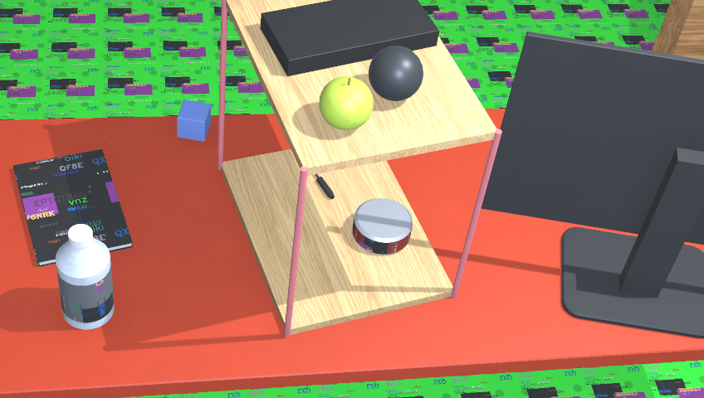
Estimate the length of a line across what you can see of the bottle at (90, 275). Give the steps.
Physical span ≈ 6.6 cm
Opposite edges: (58, 279), (111, 273)
Span in pixels = √((111 - 58)² + (279 - 273)²) = 53 px
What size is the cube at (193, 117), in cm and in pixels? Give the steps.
Physical span ≈ 5.6 cm
Opposite edges: (190, 138), (196, 102)
Span in pixels = √((196 - 190)² + (138 - 102)²) = 36 px
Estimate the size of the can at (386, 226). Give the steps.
Physical span ≈ 8.2 cm
Opposite edges: (354, 221), (410, 231)
Span in pixels = √((410 - 354)² + (231 - 221)²) = 57 px
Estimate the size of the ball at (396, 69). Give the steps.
Physical span ≈ 6.5 cm
Opposite edges: (396, 46), (396, 100)
Span in pixels = 100 - 46 = 54 px
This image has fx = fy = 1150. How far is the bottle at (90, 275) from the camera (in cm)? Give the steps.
Distance from the camera = focal length · physical span / span in pixels = 1150 · 6.6 / 53 = 143.2 cm
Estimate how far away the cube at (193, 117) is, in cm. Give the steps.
Distance from the camera = focal length · physical span / span in pixels = 1150 · 5.6 / 36 = 178.9 cm
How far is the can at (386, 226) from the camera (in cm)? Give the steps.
Distance from the camera = focal length · physical span / span in pixels = 1150 · 8.2 / 57 = 165.4 cm
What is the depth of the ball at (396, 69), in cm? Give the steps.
Distance from the camera = focal length · physical span / span in pixels = 1150 · 6.5 / 54 = 138.4 cm
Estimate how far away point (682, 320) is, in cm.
162.8
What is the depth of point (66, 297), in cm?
148.3
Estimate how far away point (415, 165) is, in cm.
179.8
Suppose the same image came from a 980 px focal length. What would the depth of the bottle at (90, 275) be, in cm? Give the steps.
Distance from the camera = focal length · physical span / span in pixels = 980 · 6.6 / 53 = 122.0 cm
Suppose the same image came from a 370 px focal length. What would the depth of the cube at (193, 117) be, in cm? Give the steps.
Distance from the camera = focal length · physical span / span in pixels = 370 · 5.6 / 36 = 57.6 cm
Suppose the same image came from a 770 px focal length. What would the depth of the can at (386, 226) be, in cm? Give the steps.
Distance from the camera = focal length · physical span / span in pixels = 770 · 8.2 / 57 = 110.8 cm
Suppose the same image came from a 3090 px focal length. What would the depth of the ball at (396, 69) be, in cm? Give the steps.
Distance from the camera = focal length · physical span / span in pixels = 3090 · 6.5 / 54 = 371.9 cm
